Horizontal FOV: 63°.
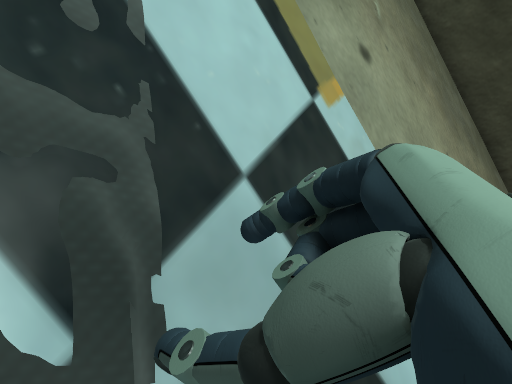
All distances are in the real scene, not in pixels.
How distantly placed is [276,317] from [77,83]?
0.170m

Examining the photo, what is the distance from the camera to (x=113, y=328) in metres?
0.176

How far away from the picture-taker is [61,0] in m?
0.215

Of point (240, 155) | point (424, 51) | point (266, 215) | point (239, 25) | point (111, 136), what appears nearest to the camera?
point (266, 215)

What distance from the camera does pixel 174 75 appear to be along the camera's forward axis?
0.857 feet

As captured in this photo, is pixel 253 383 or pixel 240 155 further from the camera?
pixel 240 155

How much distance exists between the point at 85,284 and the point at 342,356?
132 millimetres

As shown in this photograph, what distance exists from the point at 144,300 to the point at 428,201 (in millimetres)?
148

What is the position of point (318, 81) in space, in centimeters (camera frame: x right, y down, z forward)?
(6.2, -11.0, 41.5)

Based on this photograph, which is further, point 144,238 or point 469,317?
point 144,238

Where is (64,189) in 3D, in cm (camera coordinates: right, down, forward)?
(-8.5, -0.1, 18.5)

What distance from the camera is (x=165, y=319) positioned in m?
0.201

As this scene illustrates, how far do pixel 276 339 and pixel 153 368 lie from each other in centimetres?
12.4

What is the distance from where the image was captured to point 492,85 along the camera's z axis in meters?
0.925

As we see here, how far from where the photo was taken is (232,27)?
1.079 feet

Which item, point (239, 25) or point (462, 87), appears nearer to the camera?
point (239, 25)

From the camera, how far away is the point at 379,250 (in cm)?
7.9

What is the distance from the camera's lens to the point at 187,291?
216 mm

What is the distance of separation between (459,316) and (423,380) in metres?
0.014

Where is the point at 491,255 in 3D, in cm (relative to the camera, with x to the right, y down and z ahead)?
(3.7, 1.0, 6.5)

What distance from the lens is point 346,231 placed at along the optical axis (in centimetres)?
14.1

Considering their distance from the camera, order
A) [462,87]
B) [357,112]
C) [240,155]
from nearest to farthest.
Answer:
[240,155]
[357,112]
[462,87]
